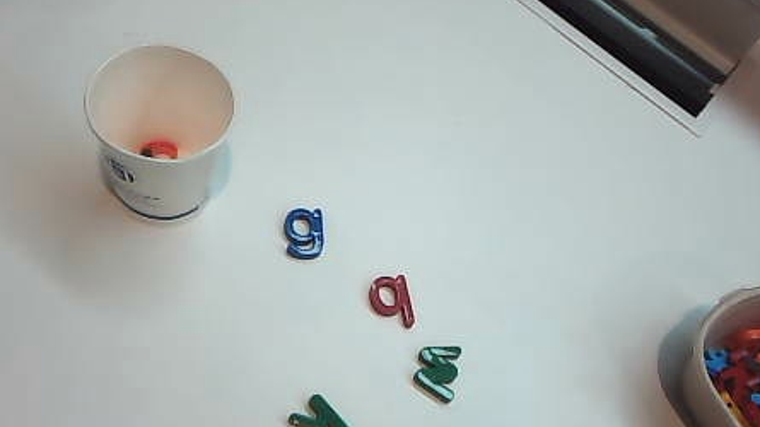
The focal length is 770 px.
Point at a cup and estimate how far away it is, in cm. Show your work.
Pixel: (159, 101)
Edge pixels: (159, 45), (159, 219)
Span in pixels = 219 - 45 = 174 px
Physical span ≈ 9.5 cm
Depth = focal length × physical span / span in pixels = 770 × 9.5 / 174 = 42.0 cm
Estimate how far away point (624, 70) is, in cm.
61.1
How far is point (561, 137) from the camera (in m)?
0.557
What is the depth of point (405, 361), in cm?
43.7
